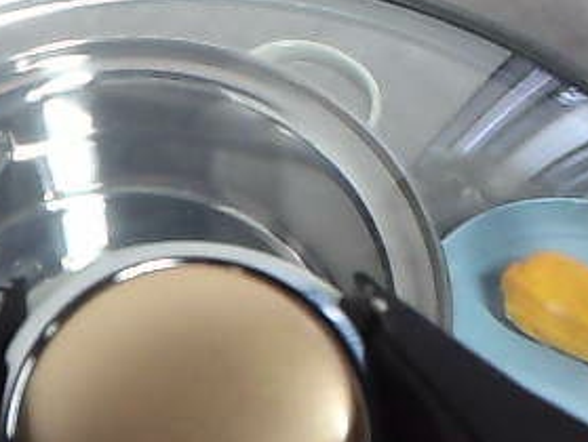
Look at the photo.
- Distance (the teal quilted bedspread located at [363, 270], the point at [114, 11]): no teal quilted bedspread visible
- pixel of the pot: [108, 175]
